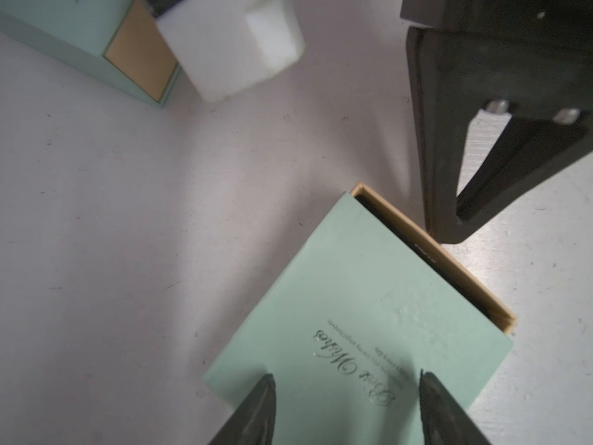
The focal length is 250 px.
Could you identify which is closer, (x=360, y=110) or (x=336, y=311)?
(x=336, y=311)

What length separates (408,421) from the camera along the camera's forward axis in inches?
3.55

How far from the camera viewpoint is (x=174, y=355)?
0.443 feet

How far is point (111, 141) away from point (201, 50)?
0.110 meters

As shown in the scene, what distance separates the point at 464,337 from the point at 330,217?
0.070m

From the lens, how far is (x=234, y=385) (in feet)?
0.321

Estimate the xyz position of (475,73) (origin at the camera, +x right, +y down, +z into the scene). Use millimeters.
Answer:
(46, -36, 60)

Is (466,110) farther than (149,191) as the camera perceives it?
No

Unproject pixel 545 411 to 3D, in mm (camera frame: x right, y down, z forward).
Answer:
(133, 95, 113)

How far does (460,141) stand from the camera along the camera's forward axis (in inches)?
2.93

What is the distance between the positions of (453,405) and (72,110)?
0.212 m

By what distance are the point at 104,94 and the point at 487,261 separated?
0.223m

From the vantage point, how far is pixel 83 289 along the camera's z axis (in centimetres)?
14.3

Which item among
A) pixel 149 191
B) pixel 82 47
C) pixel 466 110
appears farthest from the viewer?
pixel 149 191

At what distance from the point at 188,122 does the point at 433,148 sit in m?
0.125

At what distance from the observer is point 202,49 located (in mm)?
67

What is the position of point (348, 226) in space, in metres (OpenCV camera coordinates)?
(0.021, 0.001, 0.097)

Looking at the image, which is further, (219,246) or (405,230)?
(219,246)

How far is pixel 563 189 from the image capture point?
4.77 inches

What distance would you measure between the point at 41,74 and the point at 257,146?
4.72 inches

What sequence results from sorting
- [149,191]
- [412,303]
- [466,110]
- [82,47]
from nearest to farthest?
1. [466,110]
2. [412,303]
3. [82,47]
4. [149,191]

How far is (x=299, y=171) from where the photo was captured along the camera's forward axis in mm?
136

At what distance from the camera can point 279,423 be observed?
9.5 cm
